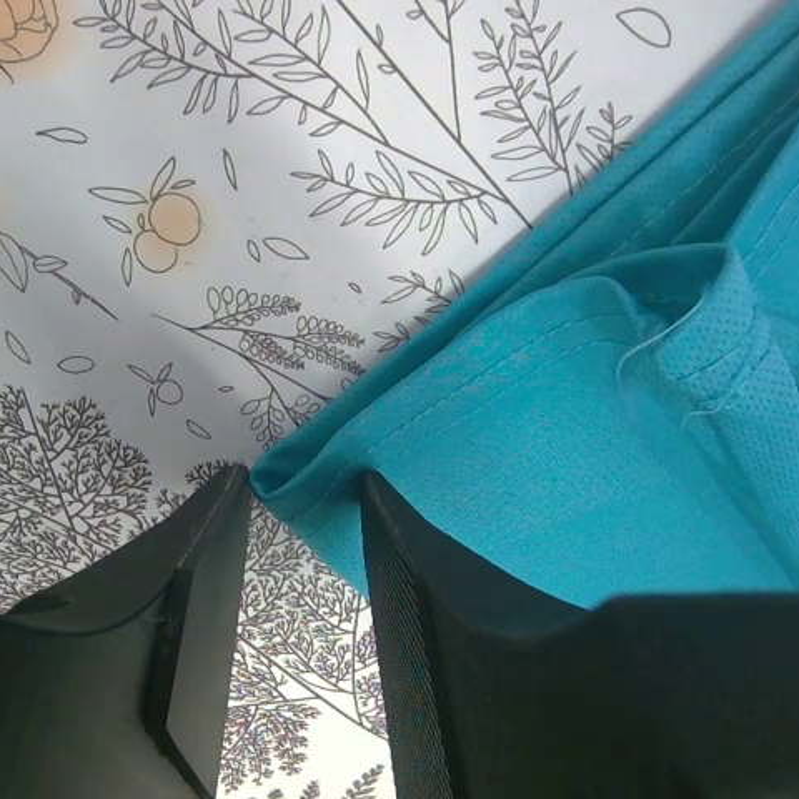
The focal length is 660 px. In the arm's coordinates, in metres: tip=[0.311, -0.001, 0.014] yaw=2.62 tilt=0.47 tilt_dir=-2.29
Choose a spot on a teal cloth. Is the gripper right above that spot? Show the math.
Teal cloth: pixel (620, 420)
Where the gripper would land: (298, 484)
Error right in the picture ≈ 0.070 m
Error up in the picture ≈ 0.016 m
Picture right, in the arm's axes = (cos(yaw), sin(yaw)) = (cos(2.62), sin(2.62)) = (-0.867, 0.498)
Picture up, in the arm's axes = (-sin(yaw), cos(yaw)) = (-0.498, -0.867)
Move = error right · picture right + error up · picture up = 0.070 · (-0.867, 0.498) + 0.016 · (-0.498, -0.867) = (-0.069, 0.021) m
Target = tip + move = (0.311, -0.001) + (-0.069, 0.021) = (0.242, 0.020) m
Length of the move = √((-0.069)² + 0.021²) = 0.072 m
Lined up (within 0.02 m)? 0.072 ≥ 0.02, so no
